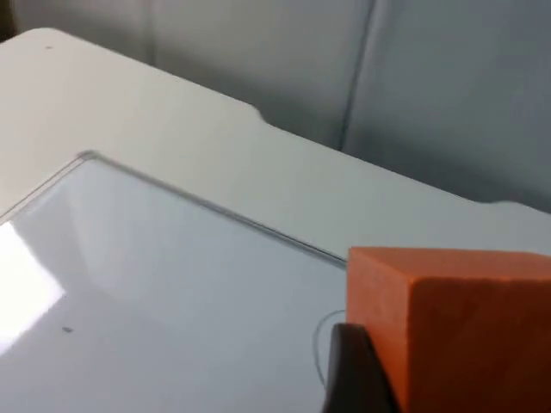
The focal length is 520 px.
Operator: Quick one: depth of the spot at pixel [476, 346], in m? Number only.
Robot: 0.095
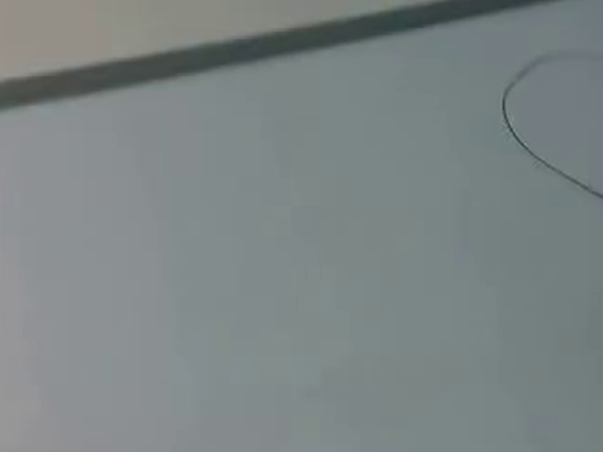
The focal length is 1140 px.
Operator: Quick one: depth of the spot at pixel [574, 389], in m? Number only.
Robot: 0.480
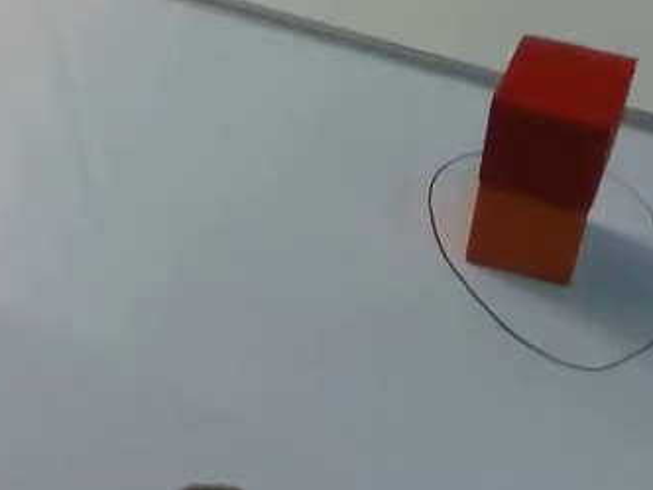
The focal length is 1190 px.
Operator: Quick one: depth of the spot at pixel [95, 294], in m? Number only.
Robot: 0.543
